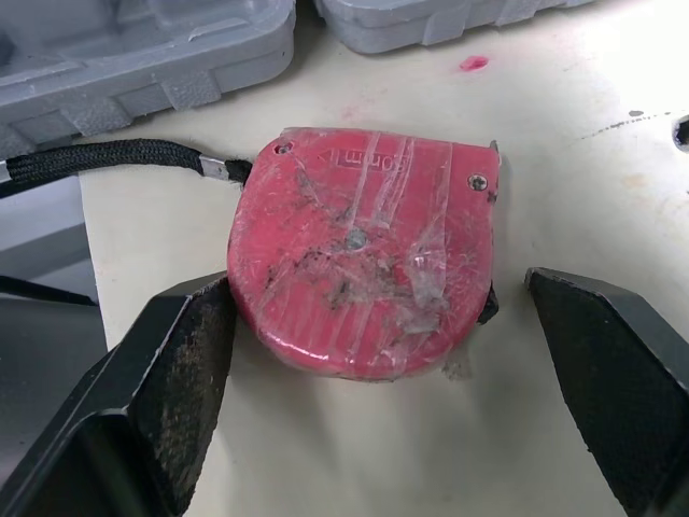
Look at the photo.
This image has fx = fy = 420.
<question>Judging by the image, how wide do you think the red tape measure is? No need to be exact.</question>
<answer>6 centimetres</answer>
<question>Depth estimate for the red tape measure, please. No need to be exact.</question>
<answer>9 centimetres</answer>
